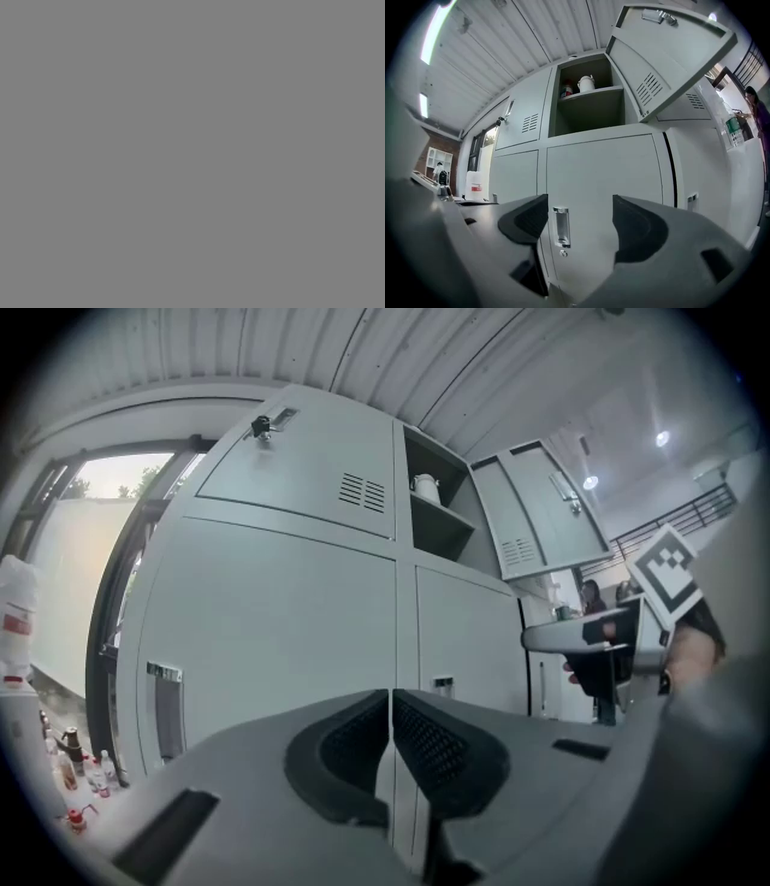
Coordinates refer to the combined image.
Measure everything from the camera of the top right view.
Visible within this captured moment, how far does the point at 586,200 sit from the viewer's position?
0.178 m

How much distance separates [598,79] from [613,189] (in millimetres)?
579

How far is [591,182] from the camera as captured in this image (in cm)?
18.5

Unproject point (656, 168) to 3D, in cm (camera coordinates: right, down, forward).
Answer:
(16.0, 3.5, 15.5)

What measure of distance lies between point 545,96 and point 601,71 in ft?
1.161

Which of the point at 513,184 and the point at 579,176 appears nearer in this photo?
the point at 579,176

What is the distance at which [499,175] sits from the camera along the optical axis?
270mm

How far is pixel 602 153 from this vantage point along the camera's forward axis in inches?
7.64

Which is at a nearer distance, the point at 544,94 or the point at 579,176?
the point at 579,176

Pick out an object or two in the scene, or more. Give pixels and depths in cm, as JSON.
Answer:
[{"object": "cup", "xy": [585, 83], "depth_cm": 34.7}]

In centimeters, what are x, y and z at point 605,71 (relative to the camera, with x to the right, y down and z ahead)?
(14.3, -44.1, 39.2)

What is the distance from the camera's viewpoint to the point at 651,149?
0.547 ft

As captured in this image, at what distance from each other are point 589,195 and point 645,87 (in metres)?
0.288

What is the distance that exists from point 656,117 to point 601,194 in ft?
0.741

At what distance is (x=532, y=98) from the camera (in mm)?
320

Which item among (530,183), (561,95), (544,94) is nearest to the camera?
(530,183)

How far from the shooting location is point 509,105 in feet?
1.220

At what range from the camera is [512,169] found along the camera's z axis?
25.5 cm
